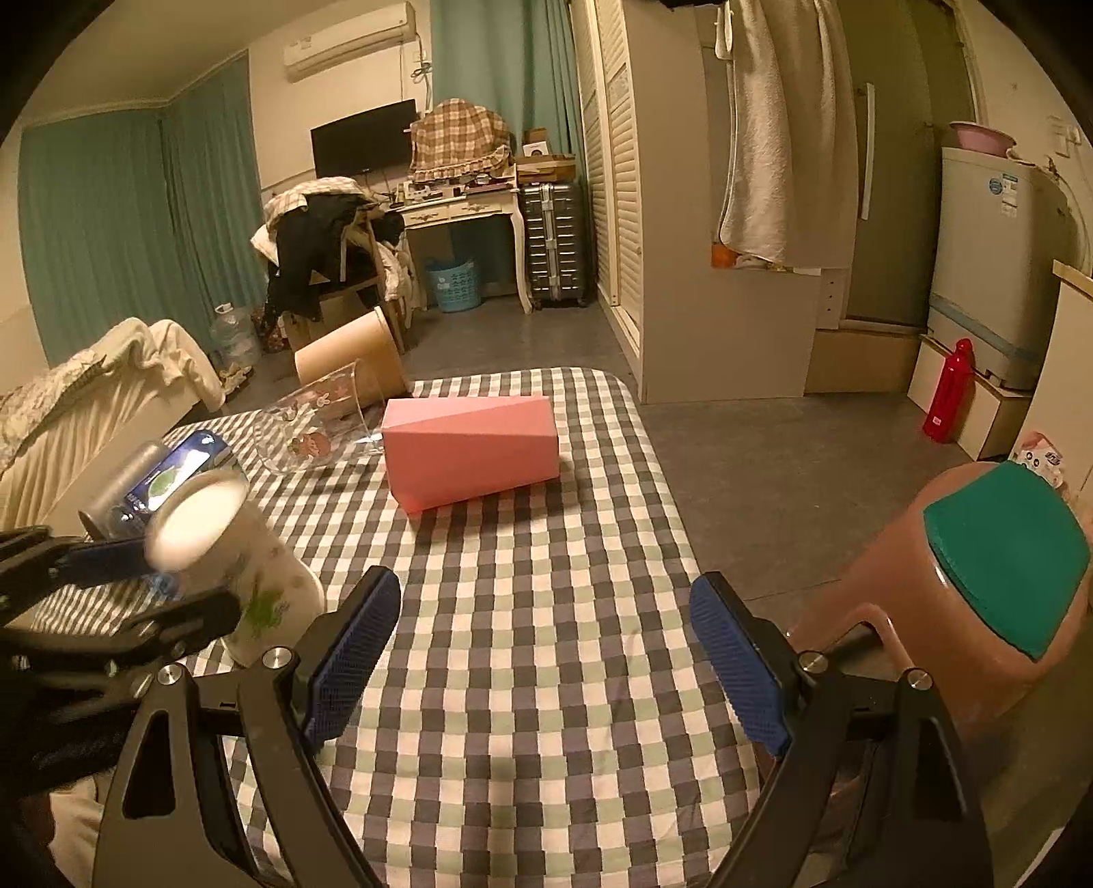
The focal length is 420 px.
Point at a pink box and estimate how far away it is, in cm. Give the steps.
Position in the image: (445, 448)
Endpoints: (385, 458), (557, 438)
Apparent size = sqrt((557 - 385)^2 + (458 - 438)^2) = 173 px
Real size ≈ 9.5 cm
Distance from the camera = focal length * real size / apparent size = 420 * 9.5 / 173 = 23.1 cm
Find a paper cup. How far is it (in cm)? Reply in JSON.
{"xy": [210, 537], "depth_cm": 12.4}
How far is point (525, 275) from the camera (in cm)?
214.8
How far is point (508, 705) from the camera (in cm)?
14.9
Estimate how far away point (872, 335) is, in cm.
115.5
